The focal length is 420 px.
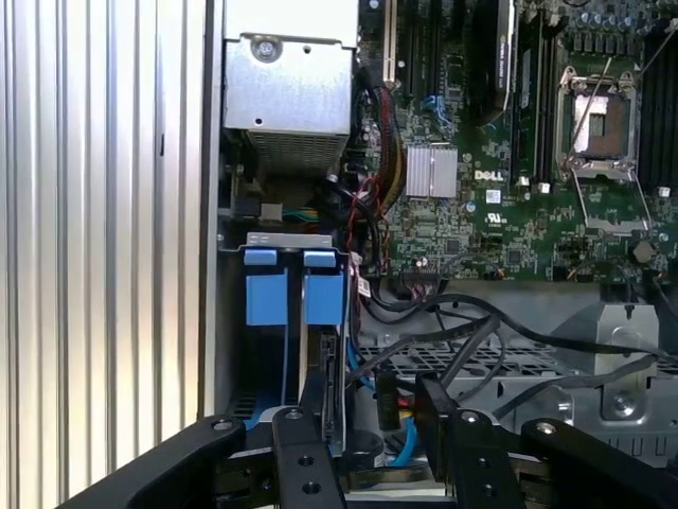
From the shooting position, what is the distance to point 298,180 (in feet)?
1.124

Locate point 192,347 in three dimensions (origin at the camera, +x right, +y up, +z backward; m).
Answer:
(-0.132, -0.079, -0.378)

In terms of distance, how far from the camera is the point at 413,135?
0.360 m

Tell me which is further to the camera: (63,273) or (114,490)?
(63,273)

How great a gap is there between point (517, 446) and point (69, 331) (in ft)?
1.244

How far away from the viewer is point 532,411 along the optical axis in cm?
27.5

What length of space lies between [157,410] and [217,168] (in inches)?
10.59

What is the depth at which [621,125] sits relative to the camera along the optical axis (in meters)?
0.379

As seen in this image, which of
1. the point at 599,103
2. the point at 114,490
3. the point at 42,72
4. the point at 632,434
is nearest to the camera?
the point at 114,490

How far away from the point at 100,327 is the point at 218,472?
0.324m

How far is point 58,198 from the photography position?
1.165 ft

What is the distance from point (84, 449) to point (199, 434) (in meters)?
0.351

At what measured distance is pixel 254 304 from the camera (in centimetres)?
21.8

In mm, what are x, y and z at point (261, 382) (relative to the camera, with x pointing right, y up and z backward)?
(-61, -96, -329)

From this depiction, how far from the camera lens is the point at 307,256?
0.714 ft

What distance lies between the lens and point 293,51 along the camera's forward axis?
20.8 cm

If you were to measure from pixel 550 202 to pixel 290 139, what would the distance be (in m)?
0.267

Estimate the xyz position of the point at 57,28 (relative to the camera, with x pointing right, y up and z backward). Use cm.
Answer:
(-23.6, 19.5, -34.8)

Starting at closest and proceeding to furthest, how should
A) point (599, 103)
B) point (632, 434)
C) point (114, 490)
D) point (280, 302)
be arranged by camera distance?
point (114, 490)
point (280, 302)
point (632, 434)
point (599, 103)

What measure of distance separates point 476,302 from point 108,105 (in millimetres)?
366

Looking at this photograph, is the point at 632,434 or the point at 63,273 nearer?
the point at 632,434

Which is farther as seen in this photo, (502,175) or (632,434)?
(502,175)

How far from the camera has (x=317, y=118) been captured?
0.210 metres
